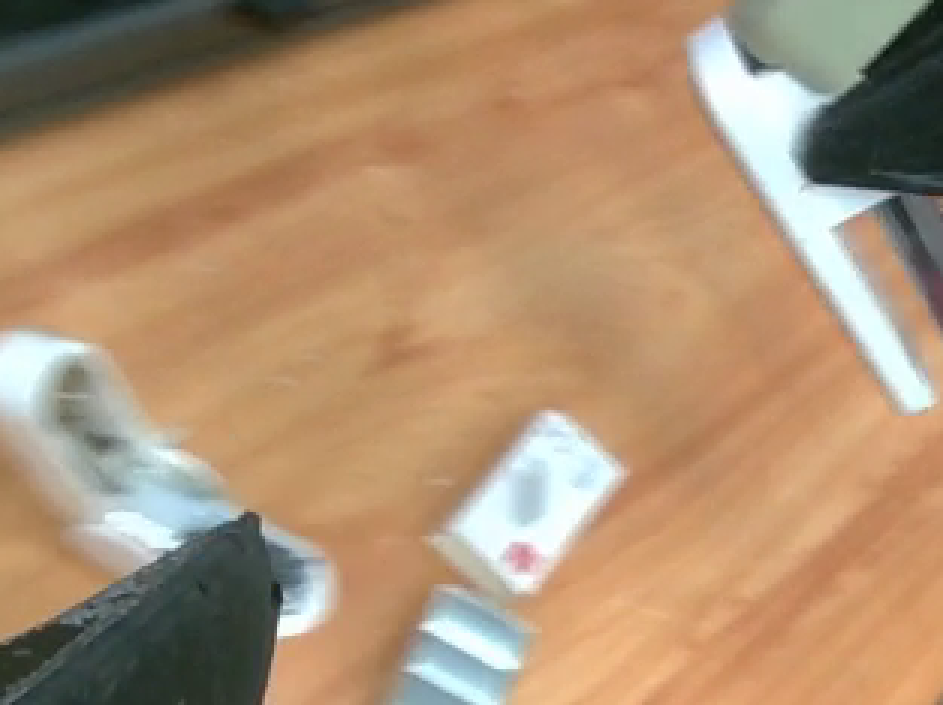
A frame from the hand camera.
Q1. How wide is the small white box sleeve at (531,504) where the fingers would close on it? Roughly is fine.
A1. About 3 centimeters

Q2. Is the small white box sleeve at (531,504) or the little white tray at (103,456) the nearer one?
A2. The little white tray

